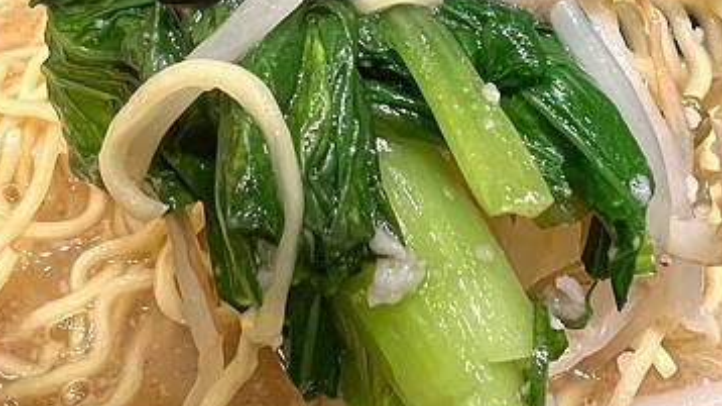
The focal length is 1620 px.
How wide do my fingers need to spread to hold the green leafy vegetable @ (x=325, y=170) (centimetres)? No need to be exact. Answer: 2 cm
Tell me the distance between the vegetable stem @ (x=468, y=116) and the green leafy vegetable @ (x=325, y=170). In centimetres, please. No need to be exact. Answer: 2 cm
